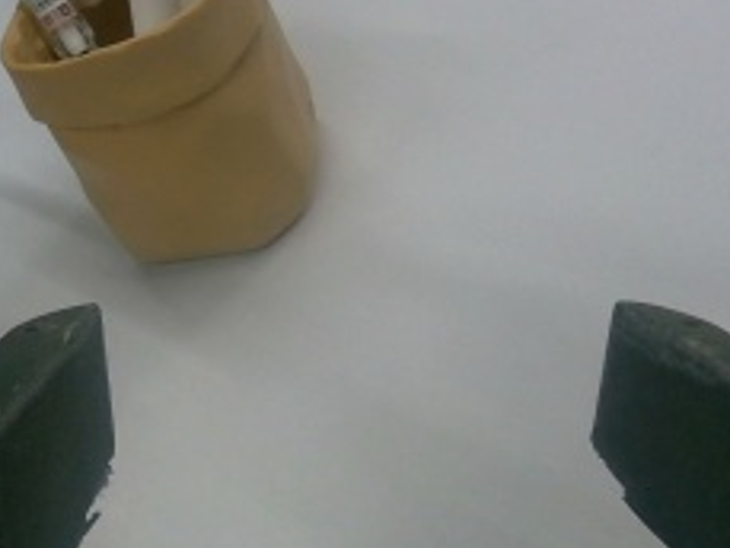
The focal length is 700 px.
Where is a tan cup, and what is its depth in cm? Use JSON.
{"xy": [176, 113], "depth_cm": 17.1}
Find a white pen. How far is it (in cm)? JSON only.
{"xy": [68, 33], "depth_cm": 18.6}
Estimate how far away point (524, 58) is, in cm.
23.5
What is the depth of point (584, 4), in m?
0.243
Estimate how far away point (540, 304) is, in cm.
17.8
